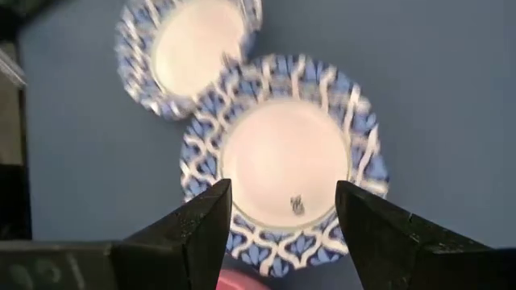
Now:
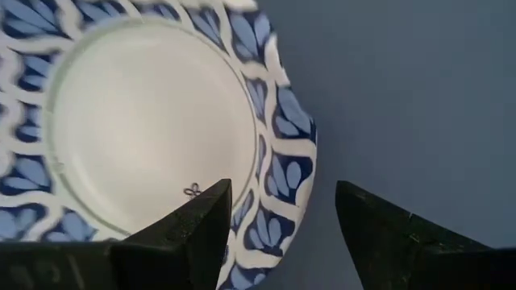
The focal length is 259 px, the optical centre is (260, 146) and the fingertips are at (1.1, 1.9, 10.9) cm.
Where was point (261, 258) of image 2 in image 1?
[339, 246]
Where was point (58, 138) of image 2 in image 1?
[226, 152]
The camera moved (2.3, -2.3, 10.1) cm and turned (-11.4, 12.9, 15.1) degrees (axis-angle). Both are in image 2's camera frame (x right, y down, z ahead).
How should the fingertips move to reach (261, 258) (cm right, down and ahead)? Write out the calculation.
In image 1: (339, 246)
Lens distortion: small
With the camera's turn undone = (339, 246) rotated by (11.4, -12.9, -15.1) degrees = (291, 173)
Shift in y = 173 - 258 = -85 px
Pixels from centre = 173 - 146 = 27 px
Depth = (focal length × move down - pixels from centre × move ahead) / shift = (259 × (-2.3) - 27 × 10.1) / (-85) = (-595.7 - 272.7) / (-85) = -868.4 / (-85) = 10.2 cm
Right of the camera = (x - centre x) × depth / focal length = (261 - 260) × 10.2 / 259 = 0.0 cm
Down from the camera = (y - centre y) × depth / focal length = (258 - 146) × 10.2 / 259 = 4.4 cm
From the fingertips = (right, down, depth) - fingertips = (0.0, 4.4, 10.2) - (1.1, 1.9, 10.9) = (-1.1, 2.5, -0.7) cm
If I closed now, would that point be between the fingertips? no
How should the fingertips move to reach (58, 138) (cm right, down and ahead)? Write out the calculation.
In image 1: (226, 152)
Lens distortion: small
With the camera's turn undone = (226, 152) rotated by (11.4, -12.9, -15.1) degrees = (159, 117)
Shift in x = 159 - 58 = 101 px
Pixels from centre = 159 - 260 = -101 px
Depth = (focal length × move right - pixels from centre × move ahead) / shift = (259 × 2.3 - (-101) × 10.1) / 101 = (595.7 - (-1020.1)) / 101 = 1615.8 / 101 = 16.0 cm
Right of the camera ≈ -12.7 cm
Down from the camera ≈ -0.5 cm
From the fingertips = (right, down, depth) - fingertips = (-12.7, -0.5, 16.0) - (1.1, 1.9, 10.9) = (-13.8, -2.4, 5.1) cm
If I closed now, would that point be between the fingertips? no
